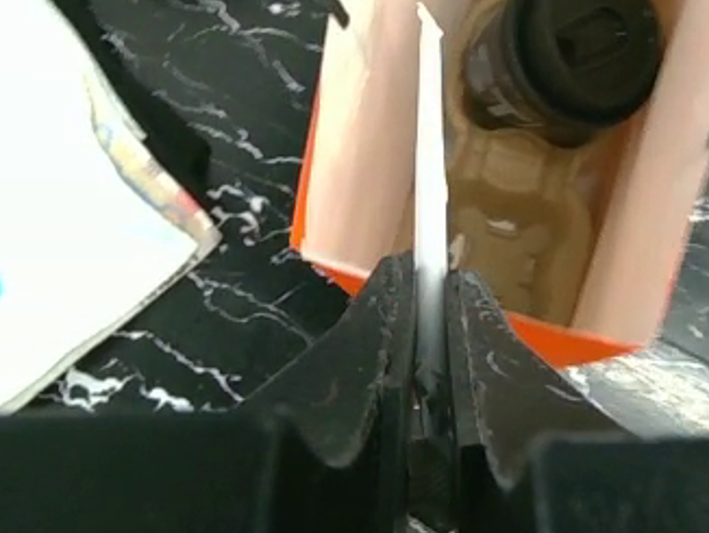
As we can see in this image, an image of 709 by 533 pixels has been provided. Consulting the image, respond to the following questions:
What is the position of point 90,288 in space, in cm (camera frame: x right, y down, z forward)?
(-15.3, 1.1, 51.8)

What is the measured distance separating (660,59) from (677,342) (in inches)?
6.99

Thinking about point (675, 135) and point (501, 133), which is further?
point (501, 133)

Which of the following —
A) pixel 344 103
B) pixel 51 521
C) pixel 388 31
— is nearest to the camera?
pixel 51 521

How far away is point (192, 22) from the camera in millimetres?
560

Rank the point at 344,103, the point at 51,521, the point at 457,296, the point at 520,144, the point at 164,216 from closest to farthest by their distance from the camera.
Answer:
1. the point at 51,521
2. the point at 457,296
3. the point at 344,103
4. the point at 520,144
5. the point at 164,216

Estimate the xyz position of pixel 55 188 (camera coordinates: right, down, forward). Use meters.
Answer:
(-0.172, -0.047, 0.510)

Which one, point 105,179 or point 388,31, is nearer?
point 388,31

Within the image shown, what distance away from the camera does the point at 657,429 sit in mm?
77

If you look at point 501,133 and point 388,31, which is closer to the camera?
point 388,31

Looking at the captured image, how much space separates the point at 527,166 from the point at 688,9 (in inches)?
5.31

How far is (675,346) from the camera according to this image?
1.606 ft

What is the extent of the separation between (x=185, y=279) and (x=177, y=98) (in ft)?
0.385

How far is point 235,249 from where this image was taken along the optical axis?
0.534 metres

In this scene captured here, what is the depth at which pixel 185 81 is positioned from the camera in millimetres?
555

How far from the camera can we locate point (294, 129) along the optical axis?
0.540 m

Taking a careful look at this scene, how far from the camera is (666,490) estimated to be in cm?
4.0

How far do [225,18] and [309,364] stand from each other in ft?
1.636

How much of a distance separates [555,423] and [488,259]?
0.413 metres

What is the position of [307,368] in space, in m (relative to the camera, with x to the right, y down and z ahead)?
(-0.005, 0.011, 0.096)

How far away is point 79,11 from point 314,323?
257 mm

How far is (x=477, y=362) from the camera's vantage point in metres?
0.097

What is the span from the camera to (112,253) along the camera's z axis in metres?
0.516
